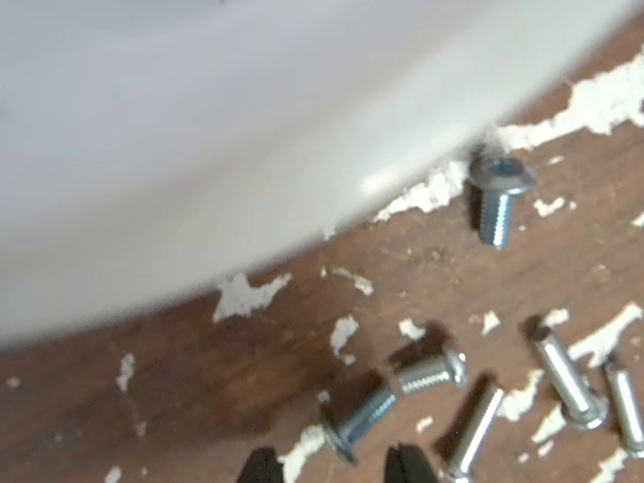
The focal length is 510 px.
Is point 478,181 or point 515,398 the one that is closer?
point 478,181

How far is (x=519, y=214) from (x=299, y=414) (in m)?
0.059

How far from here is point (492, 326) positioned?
108 millimetres

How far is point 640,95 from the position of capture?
0.305 ft

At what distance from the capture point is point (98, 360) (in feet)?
0.319

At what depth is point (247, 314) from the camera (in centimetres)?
9.8

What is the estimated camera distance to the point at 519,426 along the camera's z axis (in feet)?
0.393

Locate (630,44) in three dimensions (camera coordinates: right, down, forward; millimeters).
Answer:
(56, -34, 89)

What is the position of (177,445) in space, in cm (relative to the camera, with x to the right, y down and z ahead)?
(-2.9, 3.8, 10.7)

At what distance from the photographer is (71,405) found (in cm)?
10.0

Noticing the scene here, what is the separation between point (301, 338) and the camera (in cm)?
10.2

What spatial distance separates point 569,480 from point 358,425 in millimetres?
61

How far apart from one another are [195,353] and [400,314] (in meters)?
0.041

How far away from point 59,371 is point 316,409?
5.0 centimetres

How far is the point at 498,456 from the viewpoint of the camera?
0.122 m

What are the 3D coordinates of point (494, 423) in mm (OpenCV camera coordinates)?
(39, 38, 118)

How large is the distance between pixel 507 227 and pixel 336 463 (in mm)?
61

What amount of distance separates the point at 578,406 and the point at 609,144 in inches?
2.07

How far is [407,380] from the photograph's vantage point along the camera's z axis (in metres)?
0.104
